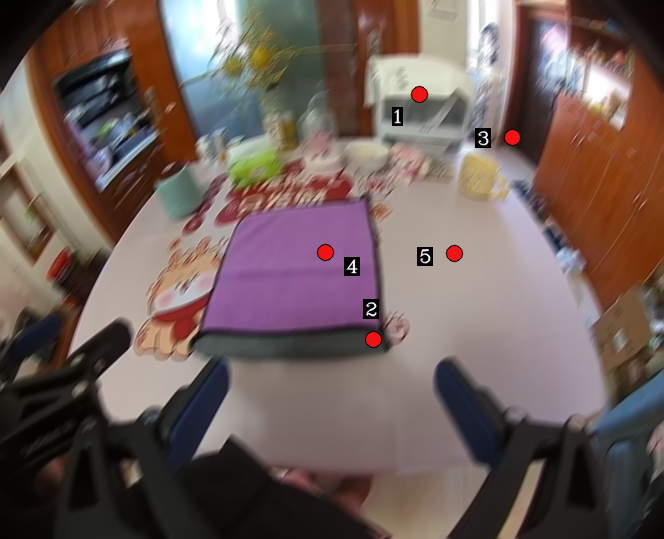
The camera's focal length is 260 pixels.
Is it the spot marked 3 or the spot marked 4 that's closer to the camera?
the spot marked 4

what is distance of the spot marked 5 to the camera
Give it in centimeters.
roughly 43.7 cm

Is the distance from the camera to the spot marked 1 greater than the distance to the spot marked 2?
yes

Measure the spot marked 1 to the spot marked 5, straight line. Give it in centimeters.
roughly 40.6 cm

